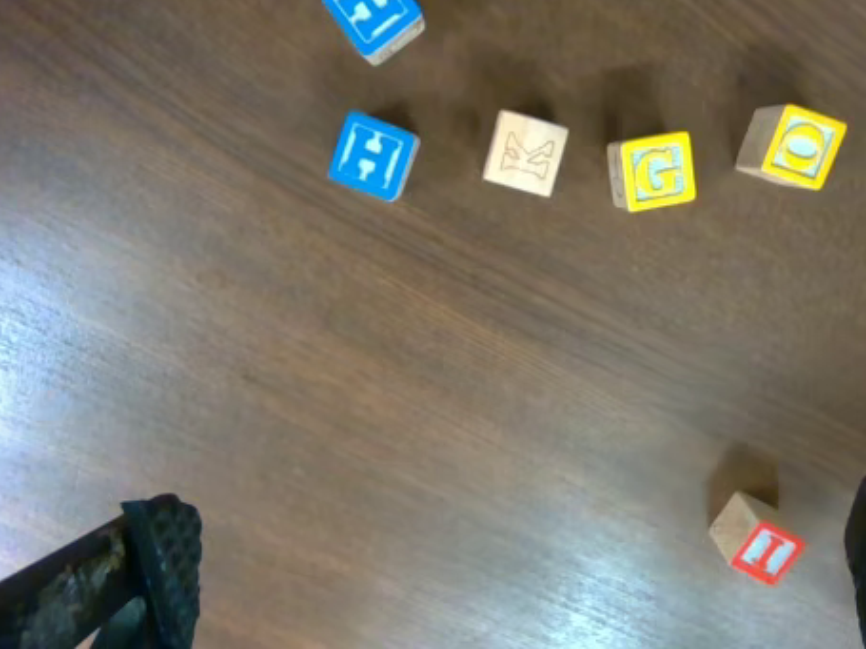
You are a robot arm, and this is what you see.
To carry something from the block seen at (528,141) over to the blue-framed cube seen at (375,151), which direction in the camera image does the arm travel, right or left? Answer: left
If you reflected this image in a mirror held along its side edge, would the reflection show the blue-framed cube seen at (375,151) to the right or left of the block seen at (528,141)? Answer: right
